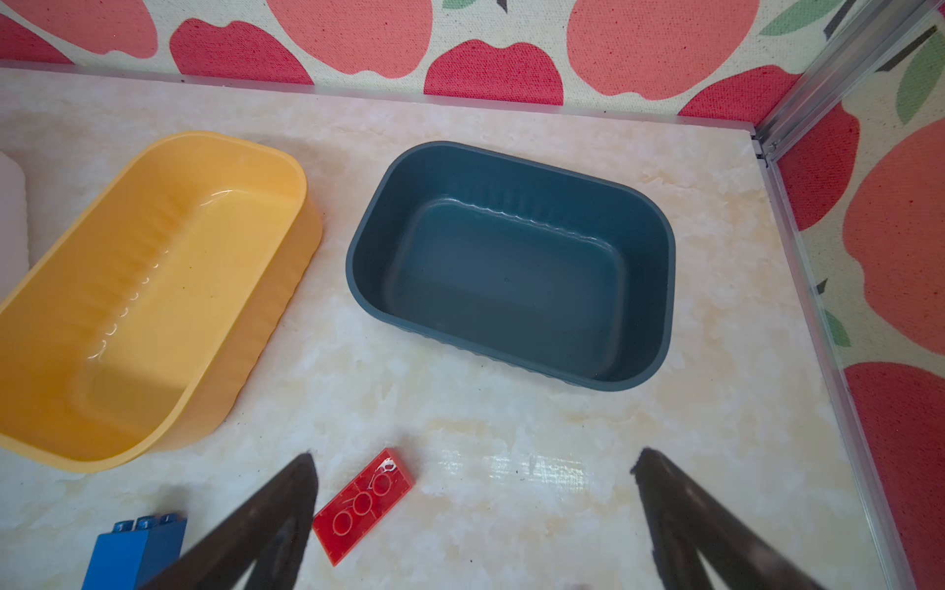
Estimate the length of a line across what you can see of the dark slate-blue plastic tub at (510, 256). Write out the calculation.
True size ≈ 24.2 cm
Opposite edges: (366, 211), (672, 308)
Apparent size = √((672 − 366)² + (308 − 211)²) = 321 px
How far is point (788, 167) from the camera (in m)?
0.423
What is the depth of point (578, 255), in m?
0.323
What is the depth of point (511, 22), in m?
0.365
